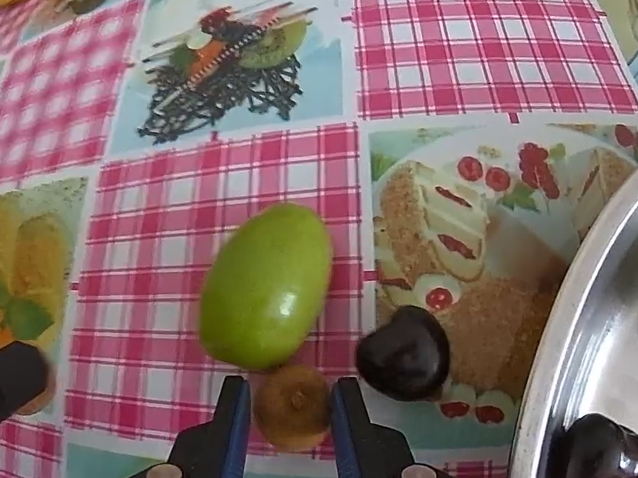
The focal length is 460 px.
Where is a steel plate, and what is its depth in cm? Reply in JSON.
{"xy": [566, 318], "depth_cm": 10.1}
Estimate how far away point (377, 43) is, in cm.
18.2
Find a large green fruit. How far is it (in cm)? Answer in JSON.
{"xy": [267, 286], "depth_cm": 13.1}
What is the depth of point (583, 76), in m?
0.150
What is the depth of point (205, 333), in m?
0.137
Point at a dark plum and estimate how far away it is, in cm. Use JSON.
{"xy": [402, 350], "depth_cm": 12.5}
